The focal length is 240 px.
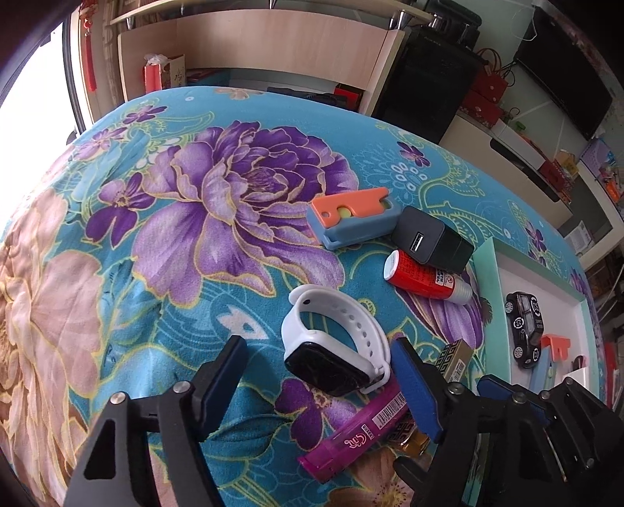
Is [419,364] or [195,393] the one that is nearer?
[195,393]

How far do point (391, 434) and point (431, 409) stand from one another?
6.3cm

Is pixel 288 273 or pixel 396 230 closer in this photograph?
pixel 288 273

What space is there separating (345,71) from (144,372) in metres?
1.41

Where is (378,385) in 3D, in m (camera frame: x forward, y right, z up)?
(0.112, 0.032, -0.057)

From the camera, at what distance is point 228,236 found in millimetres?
149

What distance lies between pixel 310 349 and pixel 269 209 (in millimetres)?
112

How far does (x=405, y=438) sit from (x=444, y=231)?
12.2 centimetres

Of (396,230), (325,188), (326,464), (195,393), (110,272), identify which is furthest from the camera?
(325,188)

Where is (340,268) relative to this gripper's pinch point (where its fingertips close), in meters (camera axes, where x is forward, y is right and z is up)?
(0.027, 0.016, 0.039)

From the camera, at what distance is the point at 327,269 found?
15.5 cm

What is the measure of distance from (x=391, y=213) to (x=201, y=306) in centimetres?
14.3

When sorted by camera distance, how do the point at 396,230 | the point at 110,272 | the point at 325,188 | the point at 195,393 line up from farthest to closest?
the point at 325,188 → the point at 396,230 → the point at 110,272 → the point at 195,393

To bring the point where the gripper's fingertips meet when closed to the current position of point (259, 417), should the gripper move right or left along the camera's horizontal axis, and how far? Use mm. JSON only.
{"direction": "left", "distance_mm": 29}

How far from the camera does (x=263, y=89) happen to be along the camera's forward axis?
1184mm

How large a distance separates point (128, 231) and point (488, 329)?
28.6 centimetres

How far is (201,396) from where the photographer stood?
6.6 cm

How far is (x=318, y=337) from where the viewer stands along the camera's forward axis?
0.325 ft

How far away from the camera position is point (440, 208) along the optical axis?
0.709ft

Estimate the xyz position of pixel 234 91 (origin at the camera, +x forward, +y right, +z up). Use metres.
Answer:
(0.263, -0.121, 0.273)

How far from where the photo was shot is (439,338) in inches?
5.93

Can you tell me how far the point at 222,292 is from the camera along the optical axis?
0.430ft

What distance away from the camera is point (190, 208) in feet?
0.50

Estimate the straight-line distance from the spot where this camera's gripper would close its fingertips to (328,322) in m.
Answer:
0.01

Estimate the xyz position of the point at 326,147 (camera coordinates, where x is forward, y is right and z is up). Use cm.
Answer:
(22.2, 1.0, 13.2)

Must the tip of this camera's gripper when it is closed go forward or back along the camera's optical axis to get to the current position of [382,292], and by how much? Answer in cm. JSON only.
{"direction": "forward", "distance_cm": 2.7}
